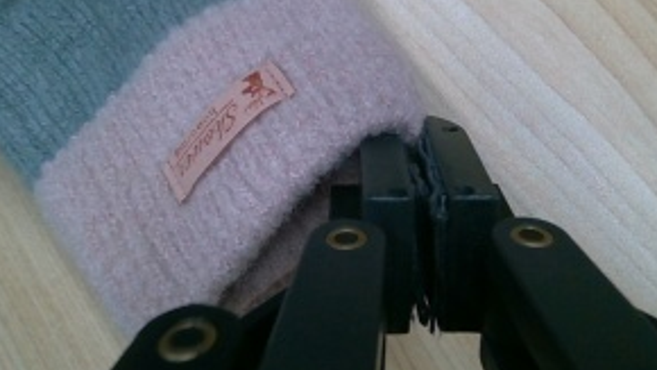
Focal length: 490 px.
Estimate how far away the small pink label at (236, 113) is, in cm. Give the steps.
Actual size ≈ 3.7 cm
Opposite edges: (169, 182), (279, 71)
Size in pixels = sqrt((279 - 169)^2 + (182 - 71)^2) = 156 px
Depth = focal length * actual size / size in pixels = 490 * 3.7 / 156 = 11.6 cm
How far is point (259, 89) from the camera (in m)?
0.12
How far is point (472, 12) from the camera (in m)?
0.16
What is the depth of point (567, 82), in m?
0.15
